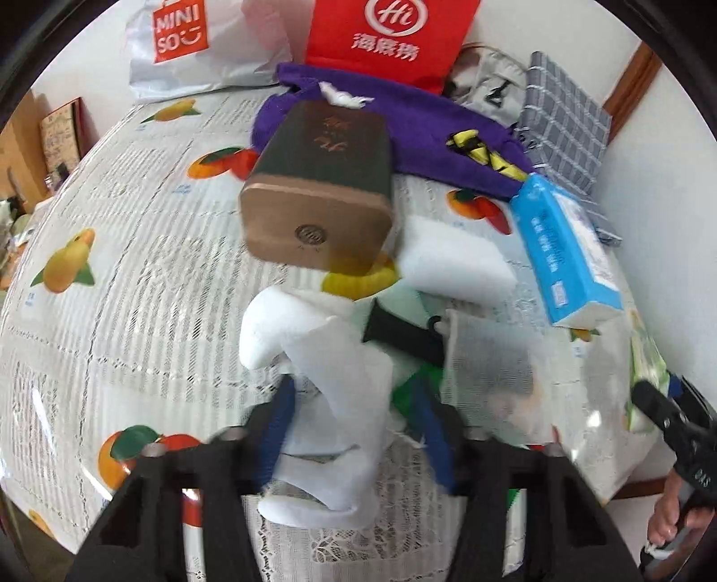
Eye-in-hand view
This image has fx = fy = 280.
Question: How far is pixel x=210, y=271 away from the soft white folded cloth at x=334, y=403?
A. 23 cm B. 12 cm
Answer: B

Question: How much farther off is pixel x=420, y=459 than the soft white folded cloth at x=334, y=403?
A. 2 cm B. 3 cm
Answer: B

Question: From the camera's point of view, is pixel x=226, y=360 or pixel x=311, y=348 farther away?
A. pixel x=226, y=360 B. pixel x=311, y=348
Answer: A

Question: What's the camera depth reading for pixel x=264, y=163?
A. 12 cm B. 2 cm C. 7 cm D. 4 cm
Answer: A

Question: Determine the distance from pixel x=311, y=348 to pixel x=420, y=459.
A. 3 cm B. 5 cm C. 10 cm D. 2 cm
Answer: C

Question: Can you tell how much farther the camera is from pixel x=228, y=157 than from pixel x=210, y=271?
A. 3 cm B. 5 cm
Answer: B

